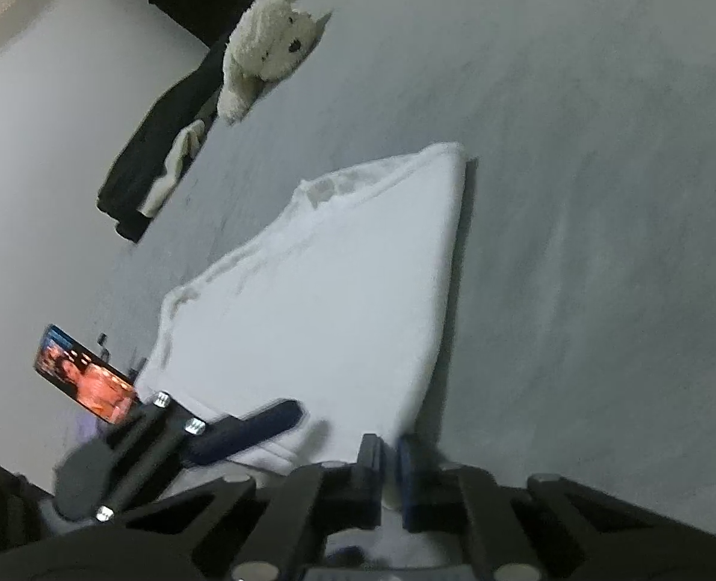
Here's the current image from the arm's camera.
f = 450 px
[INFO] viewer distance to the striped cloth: no striped cloth in this image
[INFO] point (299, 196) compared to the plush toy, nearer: point (299, 196)
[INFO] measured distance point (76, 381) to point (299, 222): 40.1 cm
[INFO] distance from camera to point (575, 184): 15.8 cm
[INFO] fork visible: NO
